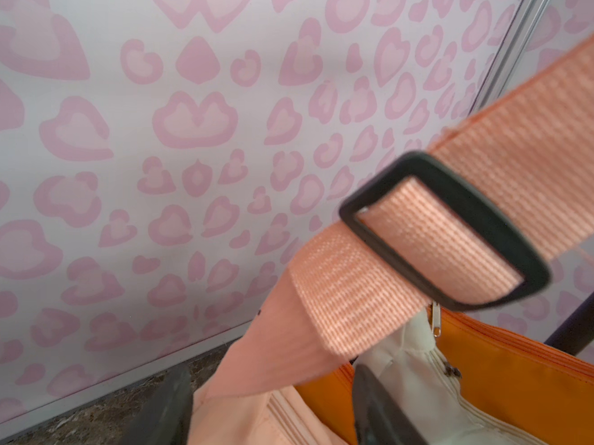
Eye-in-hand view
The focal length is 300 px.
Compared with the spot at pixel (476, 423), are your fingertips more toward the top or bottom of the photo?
The fingertips are closer to the top edge than the spot at pixel (476, 423).
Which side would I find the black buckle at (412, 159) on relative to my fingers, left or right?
Right, as far as I can tell.
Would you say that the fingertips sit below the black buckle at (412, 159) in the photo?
Yes.
